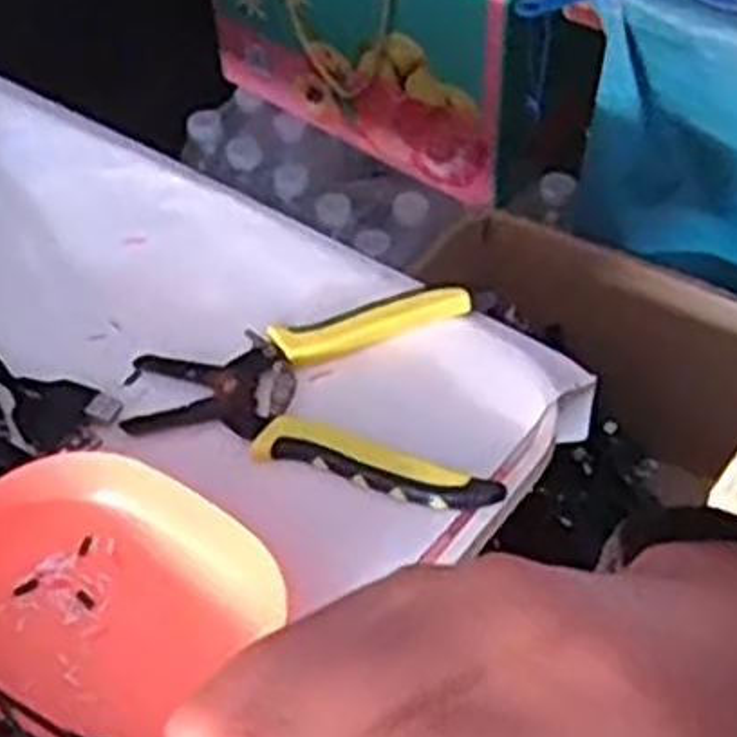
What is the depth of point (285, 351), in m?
0.524
